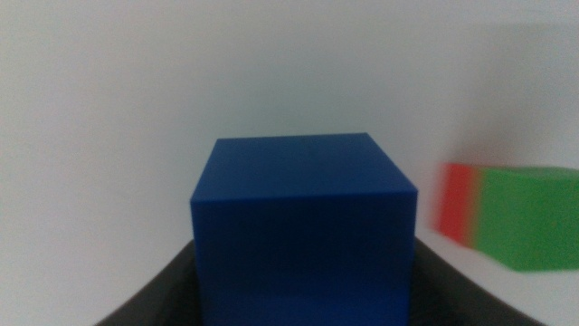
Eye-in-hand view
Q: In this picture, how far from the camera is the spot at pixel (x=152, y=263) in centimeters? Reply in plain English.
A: 28.5 cm from the camera.
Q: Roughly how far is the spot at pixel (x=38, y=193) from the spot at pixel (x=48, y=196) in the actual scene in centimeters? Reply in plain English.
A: I get 0.7 cm.
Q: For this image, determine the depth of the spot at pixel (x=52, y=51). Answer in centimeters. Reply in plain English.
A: It's roughly 26.2 cm from the lens.
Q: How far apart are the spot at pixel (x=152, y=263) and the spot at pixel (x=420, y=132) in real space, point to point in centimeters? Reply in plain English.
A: About 20.8 cm.
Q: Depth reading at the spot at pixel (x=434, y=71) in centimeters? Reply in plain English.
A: Roughly 28.4 cm from the viewpoint.
